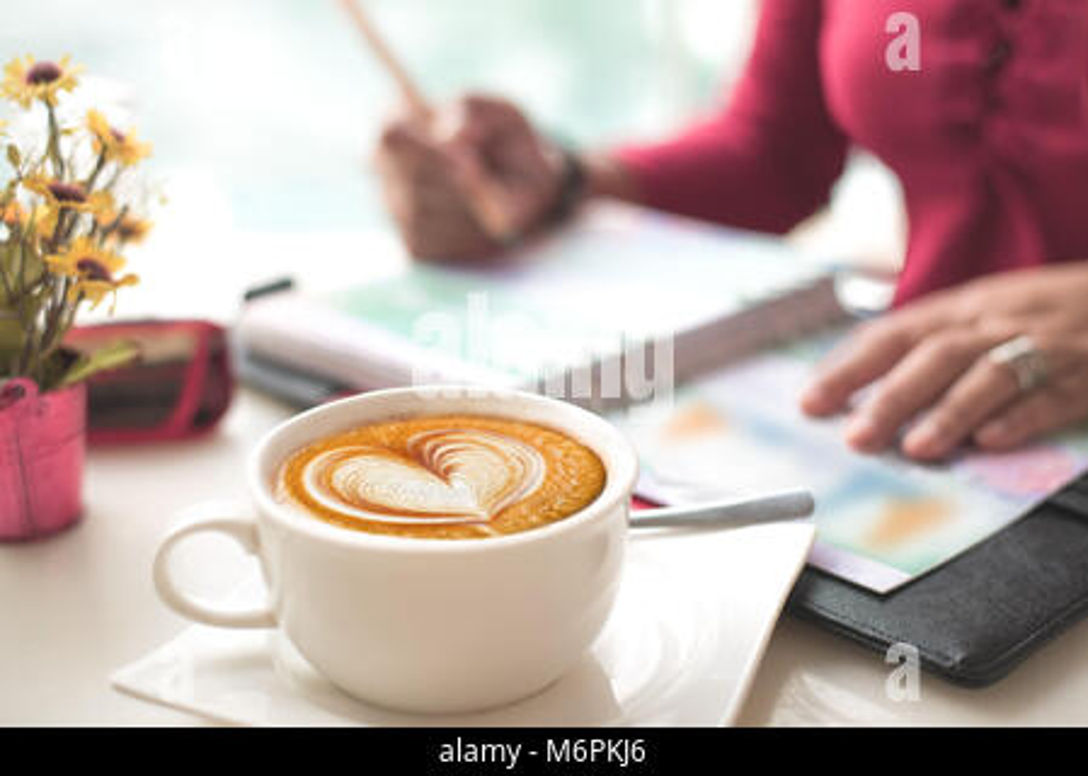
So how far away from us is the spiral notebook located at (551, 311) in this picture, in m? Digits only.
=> 0.690
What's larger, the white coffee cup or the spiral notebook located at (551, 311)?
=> spiral notebook
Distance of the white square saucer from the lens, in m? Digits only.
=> 0.456
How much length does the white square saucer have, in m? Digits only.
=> 0.181
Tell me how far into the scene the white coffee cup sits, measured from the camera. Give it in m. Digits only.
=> 0.421
